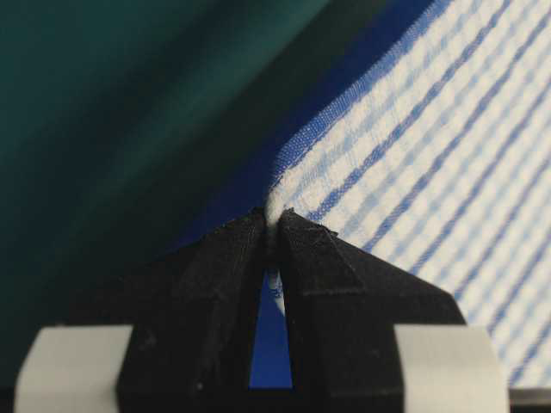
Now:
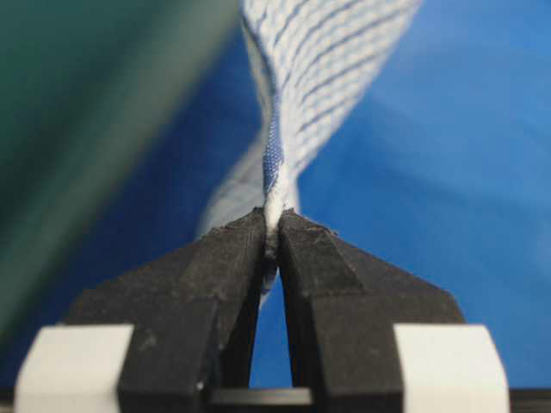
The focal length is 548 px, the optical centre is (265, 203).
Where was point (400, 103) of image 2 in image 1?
out of view
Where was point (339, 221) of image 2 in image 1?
out of view
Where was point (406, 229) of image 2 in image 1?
out of view
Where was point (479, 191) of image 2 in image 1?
out of view
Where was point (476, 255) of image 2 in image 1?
out of view
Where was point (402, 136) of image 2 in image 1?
out of view
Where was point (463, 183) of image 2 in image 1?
out of view
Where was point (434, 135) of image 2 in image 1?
out of view
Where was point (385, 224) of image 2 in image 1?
out of view
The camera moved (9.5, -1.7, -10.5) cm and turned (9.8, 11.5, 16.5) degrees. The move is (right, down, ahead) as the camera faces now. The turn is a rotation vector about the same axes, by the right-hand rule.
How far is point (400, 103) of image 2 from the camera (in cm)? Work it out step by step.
Match in image 1: out of view, so can't triangulate
Estimated depth ≈ 40.2 cm
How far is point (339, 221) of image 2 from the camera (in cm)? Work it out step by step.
Match in image 1: out of view, so can't triangulate
Estimated depth ≈ 36.8 cm
